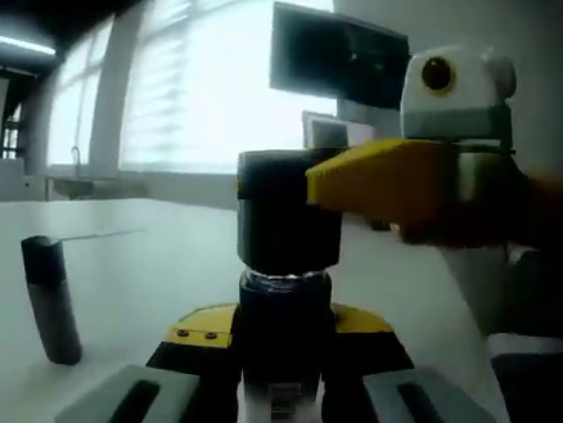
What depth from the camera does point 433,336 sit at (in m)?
0.192

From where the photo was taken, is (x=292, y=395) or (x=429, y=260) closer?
(x=292, y=395)

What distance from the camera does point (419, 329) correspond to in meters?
0.207

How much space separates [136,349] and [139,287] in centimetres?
12.4

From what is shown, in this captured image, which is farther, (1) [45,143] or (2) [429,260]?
(1) [45,143]

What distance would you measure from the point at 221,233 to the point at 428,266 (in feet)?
1.434

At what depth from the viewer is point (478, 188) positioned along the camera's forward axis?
0.279 ft

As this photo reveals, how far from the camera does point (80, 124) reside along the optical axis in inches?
91.06

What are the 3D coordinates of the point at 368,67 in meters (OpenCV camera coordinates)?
(0.363, -0.582, 0.968)

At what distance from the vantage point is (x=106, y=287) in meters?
0.251

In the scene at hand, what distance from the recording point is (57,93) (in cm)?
270.5

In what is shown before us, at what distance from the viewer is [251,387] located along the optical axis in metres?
0.094

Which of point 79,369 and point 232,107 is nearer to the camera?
point 79,369

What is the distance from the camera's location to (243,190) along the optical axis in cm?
8.8

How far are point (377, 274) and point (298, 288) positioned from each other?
31.5cm

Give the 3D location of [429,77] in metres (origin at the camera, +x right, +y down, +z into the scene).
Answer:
(0.101, -0.087, 0.148)

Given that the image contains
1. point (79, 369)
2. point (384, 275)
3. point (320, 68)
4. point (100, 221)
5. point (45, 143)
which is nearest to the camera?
point (79, 369)

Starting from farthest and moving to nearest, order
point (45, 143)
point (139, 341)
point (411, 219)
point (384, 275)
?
point (45, 143) → point (384, 275) → point (139, 341) → point (411, 219)

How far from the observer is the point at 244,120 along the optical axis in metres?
1.498

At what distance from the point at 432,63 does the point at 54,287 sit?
27.3 cm

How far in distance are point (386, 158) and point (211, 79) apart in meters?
1.795

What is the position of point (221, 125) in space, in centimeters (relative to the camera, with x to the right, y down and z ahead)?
(-36.0, -51.7, 156.1)

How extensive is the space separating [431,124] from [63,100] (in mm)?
4105
